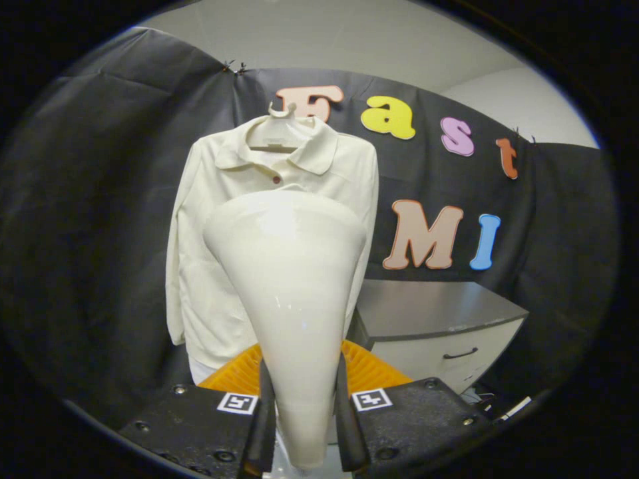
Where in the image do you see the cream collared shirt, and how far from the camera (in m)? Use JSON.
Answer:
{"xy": [194, 266], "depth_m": 0.348}

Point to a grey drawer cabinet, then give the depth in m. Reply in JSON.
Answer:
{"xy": [441, 332], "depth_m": 0.336}

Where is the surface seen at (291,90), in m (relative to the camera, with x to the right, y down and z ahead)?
(-0.104, -0.730, 0.690)

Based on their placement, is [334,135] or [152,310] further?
[152,310]

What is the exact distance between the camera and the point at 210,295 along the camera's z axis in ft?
1.157

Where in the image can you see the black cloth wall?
(89,199)

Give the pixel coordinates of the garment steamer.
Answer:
(289,280)

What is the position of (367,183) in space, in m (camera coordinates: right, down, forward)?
(0.091, -0.120, 0.381)

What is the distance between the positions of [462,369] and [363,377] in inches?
21.70

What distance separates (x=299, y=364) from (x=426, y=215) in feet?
2.725

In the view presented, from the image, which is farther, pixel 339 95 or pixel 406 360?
pixel 339 95

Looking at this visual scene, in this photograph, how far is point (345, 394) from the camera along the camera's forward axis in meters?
0.067

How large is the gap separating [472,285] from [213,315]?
829mm

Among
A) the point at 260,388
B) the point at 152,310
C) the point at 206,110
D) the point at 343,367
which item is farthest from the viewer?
the point at 206,110

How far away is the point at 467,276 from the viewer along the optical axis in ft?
2.708

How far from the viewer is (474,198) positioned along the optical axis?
0.754 metres

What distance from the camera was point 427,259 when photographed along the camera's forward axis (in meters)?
0.810

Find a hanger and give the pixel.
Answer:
(281,130)

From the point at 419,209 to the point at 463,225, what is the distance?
9.71 inches

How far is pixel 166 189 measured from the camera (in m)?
0.513

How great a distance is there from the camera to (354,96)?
0.694 meters

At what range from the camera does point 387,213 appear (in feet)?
2.536
